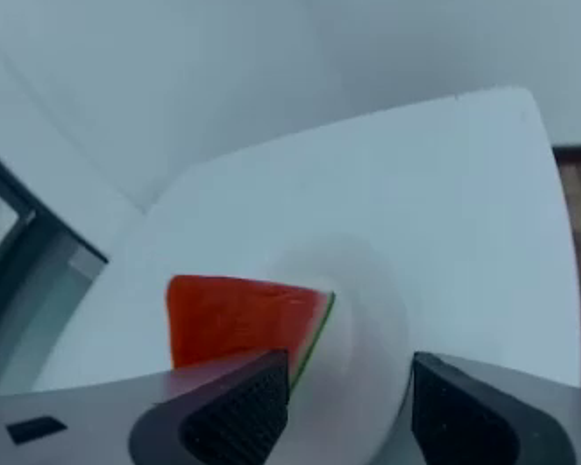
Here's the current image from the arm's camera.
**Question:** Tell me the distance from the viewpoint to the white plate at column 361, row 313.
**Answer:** 13.5 cm or so.

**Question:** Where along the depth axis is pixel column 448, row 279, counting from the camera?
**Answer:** 11.7 cm or so.

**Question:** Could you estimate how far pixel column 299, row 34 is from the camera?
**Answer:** It's 85.6 cm away.

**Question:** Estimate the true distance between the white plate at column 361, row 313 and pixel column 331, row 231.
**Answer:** Estimated: 7.2 cm.

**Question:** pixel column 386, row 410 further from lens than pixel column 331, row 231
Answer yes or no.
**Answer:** No

